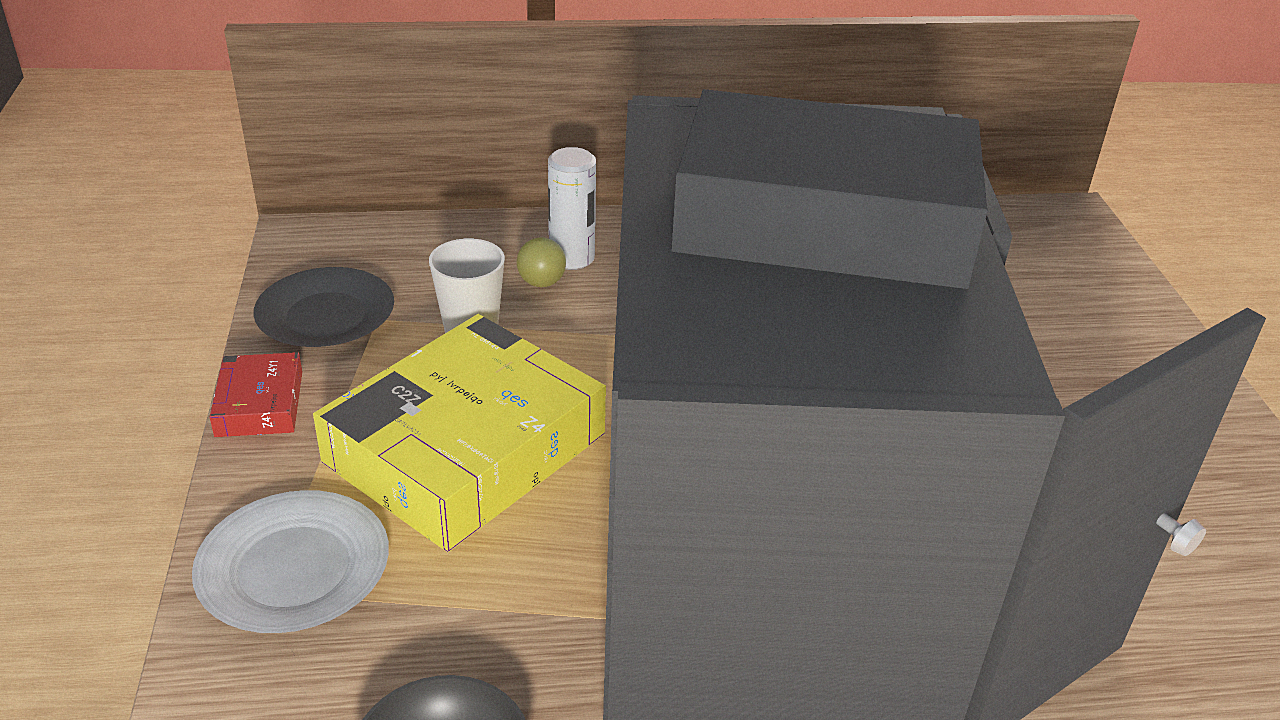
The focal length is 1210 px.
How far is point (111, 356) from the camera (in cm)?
248.0
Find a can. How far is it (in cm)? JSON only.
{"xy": [572, 204], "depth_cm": 133.4}
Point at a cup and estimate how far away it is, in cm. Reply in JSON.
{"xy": [467, 291], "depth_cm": 120.4}
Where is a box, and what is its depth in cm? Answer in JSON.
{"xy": [256, 395], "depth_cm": 115.8}
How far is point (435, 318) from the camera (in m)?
1.310
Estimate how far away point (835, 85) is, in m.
1.488
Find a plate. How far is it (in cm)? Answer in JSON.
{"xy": [323, 306], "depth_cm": 131.2}
